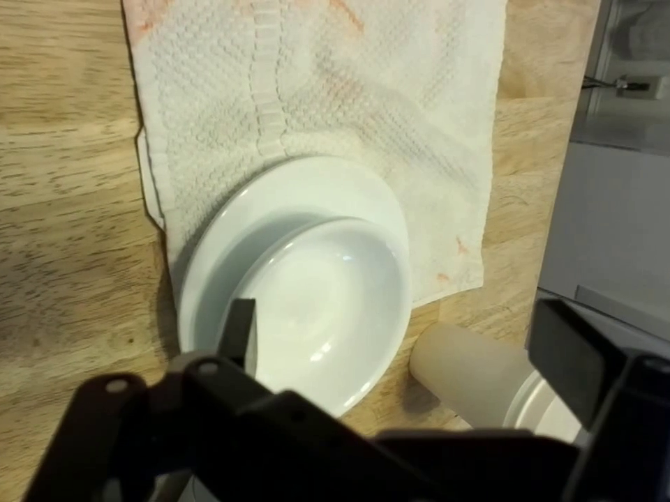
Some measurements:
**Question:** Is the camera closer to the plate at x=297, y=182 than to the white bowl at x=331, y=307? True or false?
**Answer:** true

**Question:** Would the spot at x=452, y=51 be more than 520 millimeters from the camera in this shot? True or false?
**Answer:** false

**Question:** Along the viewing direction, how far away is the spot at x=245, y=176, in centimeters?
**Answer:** Maybe 27.5 centimeters.

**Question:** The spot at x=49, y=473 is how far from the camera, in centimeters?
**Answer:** Close to 8.1 centimeters.

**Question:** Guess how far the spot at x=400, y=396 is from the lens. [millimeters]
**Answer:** Around 458 millimeters.

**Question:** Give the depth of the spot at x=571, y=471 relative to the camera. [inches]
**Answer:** Depth: 3.1 inches.

